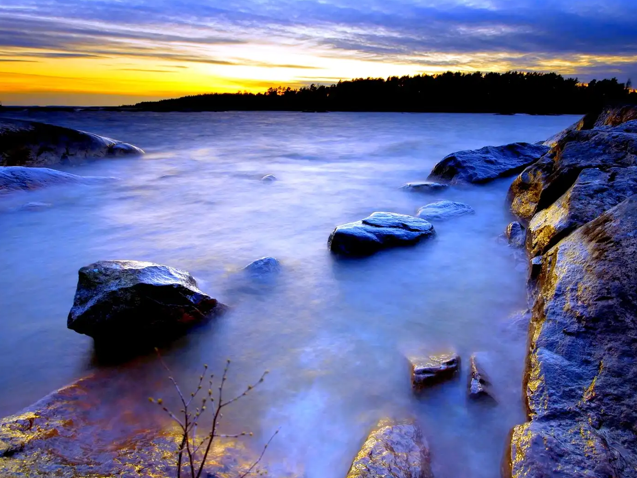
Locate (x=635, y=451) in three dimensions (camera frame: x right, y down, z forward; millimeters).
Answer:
(1595, 1066, 2014)

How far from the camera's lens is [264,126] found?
70.6ft

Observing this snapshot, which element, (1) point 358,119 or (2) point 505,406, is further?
(1) point 358,119

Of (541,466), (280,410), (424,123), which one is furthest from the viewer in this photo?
(424,123)

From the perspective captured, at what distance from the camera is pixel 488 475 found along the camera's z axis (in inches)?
94.0

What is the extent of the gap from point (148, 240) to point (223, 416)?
14.0 feet

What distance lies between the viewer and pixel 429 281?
15.7 feet

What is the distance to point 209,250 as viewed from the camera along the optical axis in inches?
237

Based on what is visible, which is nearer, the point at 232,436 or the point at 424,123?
the point at 232,436

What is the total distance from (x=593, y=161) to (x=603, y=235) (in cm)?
254

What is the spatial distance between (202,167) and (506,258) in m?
9.55

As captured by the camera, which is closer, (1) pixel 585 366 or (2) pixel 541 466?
(2) pixel 541 466

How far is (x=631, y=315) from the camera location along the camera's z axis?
266 centimetres

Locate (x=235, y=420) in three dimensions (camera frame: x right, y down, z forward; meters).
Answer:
(-0.58, 1.28, 2.96)

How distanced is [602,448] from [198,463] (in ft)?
7.22

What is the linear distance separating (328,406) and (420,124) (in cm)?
1877

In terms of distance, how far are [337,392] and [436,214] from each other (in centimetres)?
438

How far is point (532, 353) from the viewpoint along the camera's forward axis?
298 cm

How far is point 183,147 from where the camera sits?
15792 mm

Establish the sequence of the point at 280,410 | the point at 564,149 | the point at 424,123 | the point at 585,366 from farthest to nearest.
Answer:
1. the point at 424,123
2. the point at 564,149
3. the point at 280,410
4. the point at 585,366

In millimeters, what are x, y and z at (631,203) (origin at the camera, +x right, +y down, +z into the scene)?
(2753, -309, 3547)

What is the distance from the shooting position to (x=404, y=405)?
2.98 m

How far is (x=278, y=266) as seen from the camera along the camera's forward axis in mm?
5269
